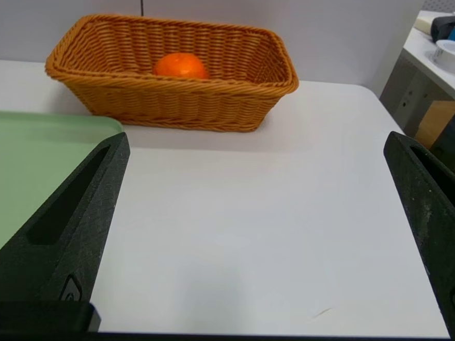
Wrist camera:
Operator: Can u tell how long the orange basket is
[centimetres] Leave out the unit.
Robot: 28.9
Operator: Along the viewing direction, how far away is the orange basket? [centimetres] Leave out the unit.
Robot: 51.2
